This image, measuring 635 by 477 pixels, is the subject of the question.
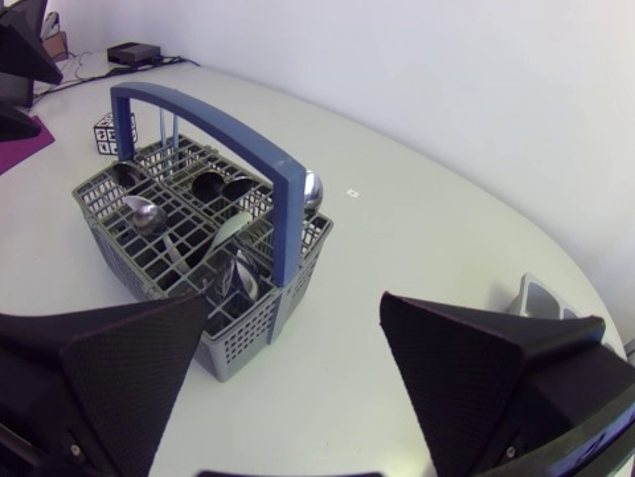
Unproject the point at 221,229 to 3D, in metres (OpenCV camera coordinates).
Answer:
(-0.071, -0.006, 0.216)

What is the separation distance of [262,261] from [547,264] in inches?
23.04

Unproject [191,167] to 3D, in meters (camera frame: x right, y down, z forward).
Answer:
(-0.126, -0.070, 0.276)

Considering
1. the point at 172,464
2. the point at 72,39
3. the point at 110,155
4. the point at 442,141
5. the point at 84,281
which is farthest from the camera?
the point at 72,39

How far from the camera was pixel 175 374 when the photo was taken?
0.247ft

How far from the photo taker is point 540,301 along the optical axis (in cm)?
35.7

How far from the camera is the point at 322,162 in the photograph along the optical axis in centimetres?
54.2

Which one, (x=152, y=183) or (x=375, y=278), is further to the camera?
(x=375, y=278)

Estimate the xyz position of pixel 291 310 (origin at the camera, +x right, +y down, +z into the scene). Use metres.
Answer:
(-0.027, 0.077, 0.313)

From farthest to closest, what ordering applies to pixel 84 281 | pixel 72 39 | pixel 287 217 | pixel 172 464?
1. pixel 72 39
2. pixel 84 281
3. pixel 172 464
4. pixel 287 217

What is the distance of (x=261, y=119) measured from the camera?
24.18 inches

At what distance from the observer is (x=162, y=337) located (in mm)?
69

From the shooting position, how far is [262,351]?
290mm

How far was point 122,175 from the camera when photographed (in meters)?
0.250

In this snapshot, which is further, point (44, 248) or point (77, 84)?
point (77, 84)

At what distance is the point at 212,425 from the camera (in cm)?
22.6

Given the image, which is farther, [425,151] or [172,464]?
[425,151]

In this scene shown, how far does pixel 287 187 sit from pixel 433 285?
31.6cm

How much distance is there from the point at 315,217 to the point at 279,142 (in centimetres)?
35.2

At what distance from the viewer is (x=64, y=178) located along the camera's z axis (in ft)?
1.246

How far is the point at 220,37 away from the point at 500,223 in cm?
90.6

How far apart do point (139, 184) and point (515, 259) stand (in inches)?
23.30

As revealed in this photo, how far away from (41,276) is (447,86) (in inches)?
31.32
